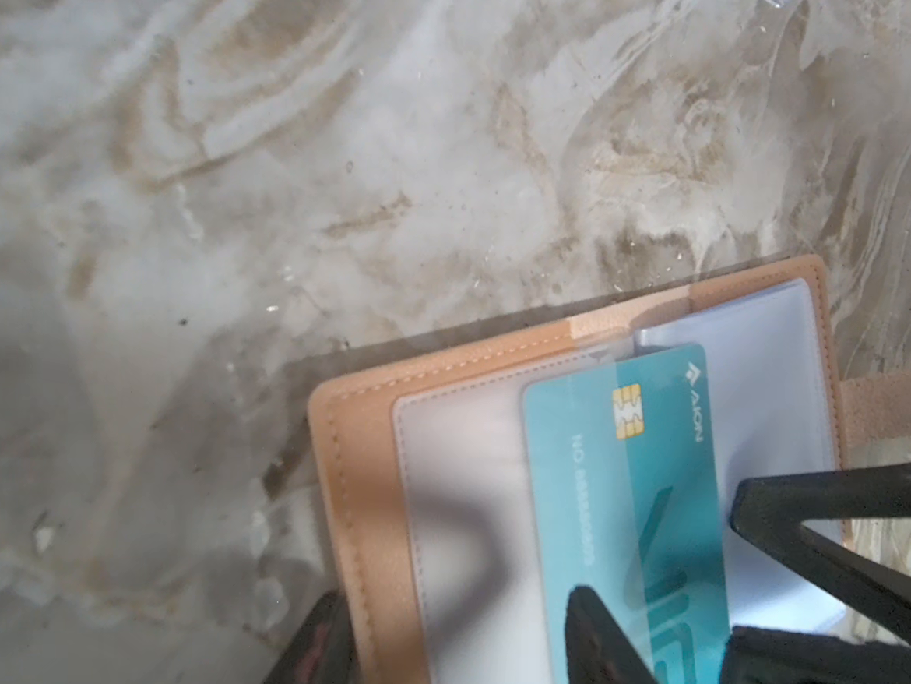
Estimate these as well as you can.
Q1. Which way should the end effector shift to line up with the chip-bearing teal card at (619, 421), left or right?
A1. Right.

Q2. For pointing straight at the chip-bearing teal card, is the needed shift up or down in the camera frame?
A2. Up.

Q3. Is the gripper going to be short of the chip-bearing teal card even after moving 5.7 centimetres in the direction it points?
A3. Nope.

